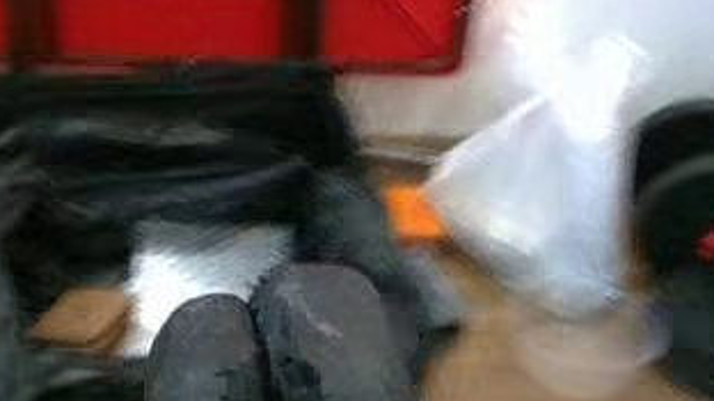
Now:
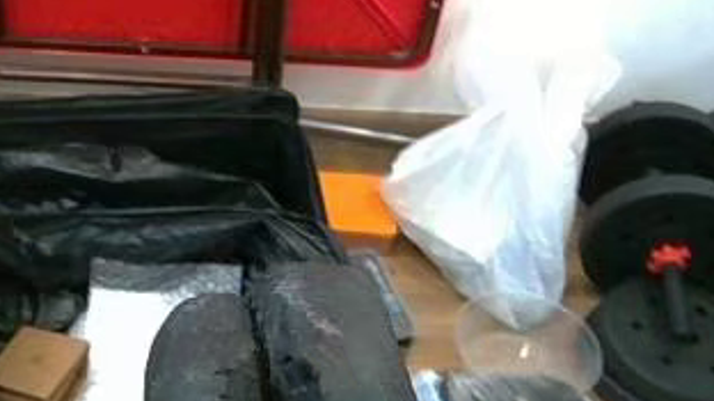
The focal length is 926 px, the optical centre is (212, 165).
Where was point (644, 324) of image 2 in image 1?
[703, 305]
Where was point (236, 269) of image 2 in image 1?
[280, 231]
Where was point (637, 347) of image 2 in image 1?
[700, 325]
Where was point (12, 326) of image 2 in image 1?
[58, 289]
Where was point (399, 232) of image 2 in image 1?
[443, 233]
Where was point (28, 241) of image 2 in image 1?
[74, 209]
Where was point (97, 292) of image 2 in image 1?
[140, 257]
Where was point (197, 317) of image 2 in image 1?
on the gripper
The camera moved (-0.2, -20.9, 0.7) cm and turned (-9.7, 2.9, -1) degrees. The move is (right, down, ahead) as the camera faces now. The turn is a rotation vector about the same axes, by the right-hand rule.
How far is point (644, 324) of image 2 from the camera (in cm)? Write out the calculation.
Same point in image 1: (703, 305)
Lens distortion: small
Corrected for the turn = (703, 305) rotated by (9.7, -2.9, 1) degrees = (638, 153)
Parallax in y = 153 − 324 = -171 px
Pixels from centre = 153 − 165 = -12 px
Depth = (focal length × move down − pixels from centre × move ahead) / parallax = (926 × (-20.9) − (-12) × 0.7) / (-171) = (-19353.4 − (-8.4)) / (-171) = -19345 / (-171) = 113.1 cm
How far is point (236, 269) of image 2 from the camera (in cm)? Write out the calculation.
Same point in image 1: (280, 231)
Lens distortion: small
Corrected for the turn = (280, 231) rotated by (9.7, -2.9, 1) degrees = (233, 75)
Parallax in y = 75 − 269 = -194 px
Pixels from centre = 75 − 165 = -90 px
Depth = (focal length × move down − pixels from centre × move ahead) / parallax = (926 × (-20.9) − (-90) × 0.7) / (-194) = (-19353.4 − (-63)) / (-194) = -19290.4 / (-194) = 99.4 cm
